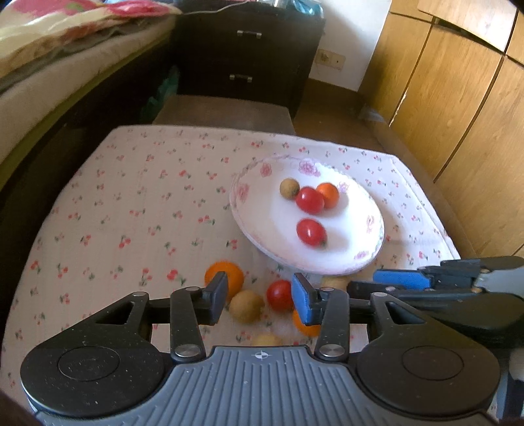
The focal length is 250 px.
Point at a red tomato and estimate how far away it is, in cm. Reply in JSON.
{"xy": [310, 200], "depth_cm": 28.0}
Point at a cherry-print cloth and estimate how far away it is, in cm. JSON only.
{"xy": [144, 218], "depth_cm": 25.0}
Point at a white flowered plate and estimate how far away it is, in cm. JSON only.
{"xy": [266, 218], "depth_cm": 27.9}
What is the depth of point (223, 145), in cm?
37.5
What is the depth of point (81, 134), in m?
0.30
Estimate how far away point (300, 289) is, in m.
0.12
